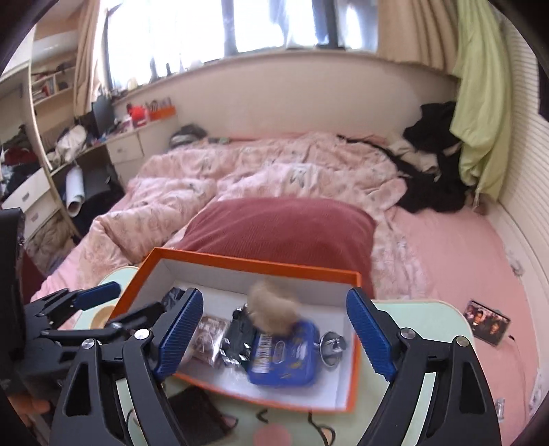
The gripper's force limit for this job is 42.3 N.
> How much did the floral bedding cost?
Can't tell from the photo.
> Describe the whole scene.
In a bedroom, an open white box with an orange rim holds several small items, including a blue one, on a pale green surface between dark gripper jaws. Behind it is a bed with a pale floral cover and a dark reddish cushion-like shape. Windows with curtains are at the back, and there are shelves and drawers on the left.
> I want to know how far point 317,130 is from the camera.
44.9 inches.
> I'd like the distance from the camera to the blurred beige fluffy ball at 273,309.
6.9 inches.
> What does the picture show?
A gripper's dark jaws reach toward an open box of small items, with a bed covered in rumpled bedding behind it.
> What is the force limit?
42.3 N
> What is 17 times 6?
102
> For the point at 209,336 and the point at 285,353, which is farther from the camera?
The point at 209,336.
